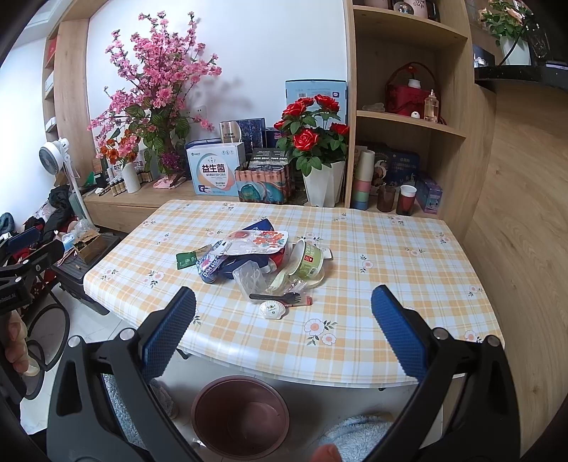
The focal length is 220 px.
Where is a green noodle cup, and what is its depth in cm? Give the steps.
Pixel: (306, 258)
Edges: (301, 278), (311, 244)
Apparent size = √((311 − 301)² + (278 − 244)²) = 35 px
Physical size ≈ 8.0 cm
Distance = focal length × physical size / apparent size = 220 × 8.0 / 35 = 50.3 cm
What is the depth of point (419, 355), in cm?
6.1
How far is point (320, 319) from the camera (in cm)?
41.4
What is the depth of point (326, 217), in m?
0.744
